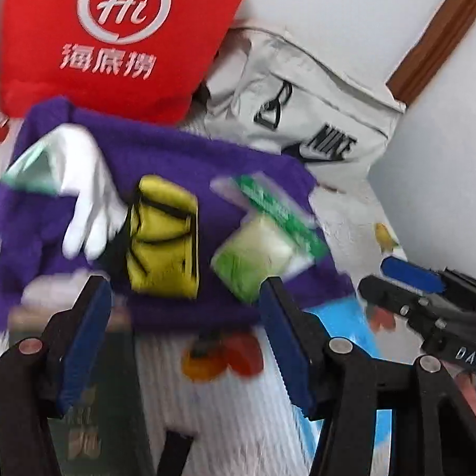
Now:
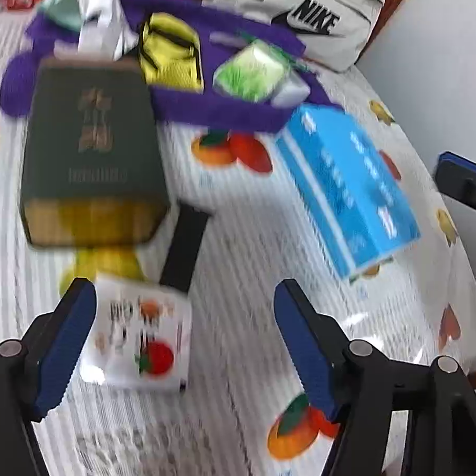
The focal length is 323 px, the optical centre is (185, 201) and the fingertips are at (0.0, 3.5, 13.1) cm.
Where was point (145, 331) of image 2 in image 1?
out of view
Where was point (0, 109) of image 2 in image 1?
out of view
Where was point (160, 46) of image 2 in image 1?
[151, 224]
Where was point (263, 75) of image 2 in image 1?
[267, 266]
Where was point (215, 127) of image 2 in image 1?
[208, 328]
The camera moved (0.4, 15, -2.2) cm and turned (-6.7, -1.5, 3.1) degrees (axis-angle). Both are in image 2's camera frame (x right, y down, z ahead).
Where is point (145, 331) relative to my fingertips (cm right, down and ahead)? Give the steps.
In image 1: out of view, so can't triangulate
Depth ~ 18.2 cm
Right of the camera ~ -2.4 cm
Down from the camera ~ 7.8 cm
Offset = (right, down, depth) - fingertips = (-2.4, 7.8, 18.2) - (0.0, 3.5, 13.1) = (-2.4, 4.3, 5.1) cm
Between the fingers? no
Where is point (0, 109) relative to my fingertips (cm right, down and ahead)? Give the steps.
In image 1: out of view, so can't triangulate
Depth ~ 22.4 cm
Right of the camera ~ -15.0 cm
Down from the camera ~ -7.5 cm
Offset = (right, down, depth) - fingertips = (-15.0, -7.5, 22.4) - (0.0, 3.5, 13.1) = (-15.0, -11.0, 9.3) cm
Between the fingers? no
